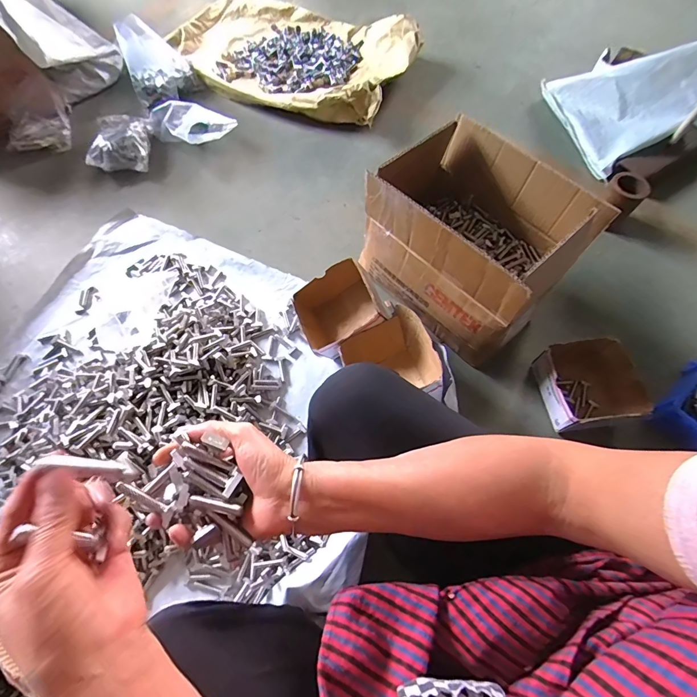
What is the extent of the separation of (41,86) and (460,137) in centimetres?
108.7

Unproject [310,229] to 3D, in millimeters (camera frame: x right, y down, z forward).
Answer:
(-89, -277, 884)

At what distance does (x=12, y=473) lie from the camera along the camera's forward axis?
2.182 feet

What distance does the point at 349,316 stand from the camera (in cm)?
77.1

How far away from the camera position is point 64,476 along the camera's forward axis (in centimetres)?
22.8

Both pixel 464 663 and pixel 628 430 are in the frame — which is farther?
pixel 628 430

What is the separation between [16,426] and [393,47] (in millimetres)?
1334

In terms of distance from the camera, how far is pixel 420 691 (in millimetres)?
247

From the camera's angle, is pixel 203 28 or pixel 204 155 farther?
pixel 203 28

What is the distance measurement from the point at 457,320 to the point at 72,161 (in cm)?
107.1

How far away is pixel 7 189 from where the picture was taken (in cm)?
95.7

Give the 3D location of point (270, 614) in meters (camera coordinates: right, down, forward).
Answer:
(-0.063, 0.216, 0.309)

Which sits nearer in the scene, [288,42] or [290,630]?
[290,630]

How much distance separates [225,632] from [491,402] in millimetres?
591

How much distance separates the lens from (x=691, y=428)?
65.2 cm

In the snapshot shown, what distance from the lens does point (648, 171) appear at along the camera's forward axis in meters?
0.92

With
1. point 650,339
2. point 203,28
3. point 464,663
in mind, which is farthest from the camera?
point 203,28

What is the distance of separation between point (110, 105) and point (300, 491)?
4.550 feet

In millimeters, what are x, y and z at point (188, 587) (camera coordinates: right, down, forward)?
(-254, 378, 603)

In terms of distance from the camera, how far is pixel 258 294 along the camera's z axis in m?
0.84

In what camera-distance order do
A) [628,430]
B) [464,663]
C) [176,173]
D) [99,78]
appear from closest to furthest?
[464,663], [628,430], [176,173], [99,78]

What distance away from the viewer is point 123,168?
964mm

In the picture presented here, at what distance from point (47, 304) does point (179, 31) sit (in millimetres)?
1010
